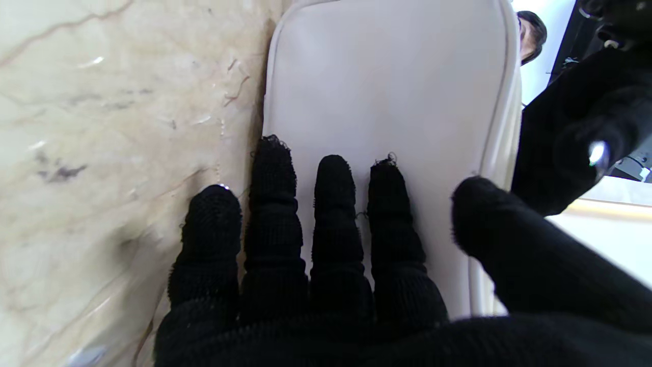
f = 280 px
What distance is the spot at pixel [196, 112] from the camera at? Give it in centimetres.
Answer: 12.3 centimetres
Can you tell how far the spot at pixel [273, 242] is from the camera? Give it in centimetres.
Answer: 9.9 centimetres
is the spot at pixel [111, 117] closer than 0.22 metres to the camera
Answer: yes
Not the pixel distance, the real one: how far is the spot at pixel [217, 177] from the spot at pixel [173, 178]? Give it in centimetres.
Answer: 2.9 centimetres
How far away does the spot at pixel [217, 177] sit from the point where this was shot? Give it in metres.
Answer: 0.146 metres
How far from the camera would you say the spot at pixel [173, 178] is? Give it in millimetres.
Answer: 118 millimetres
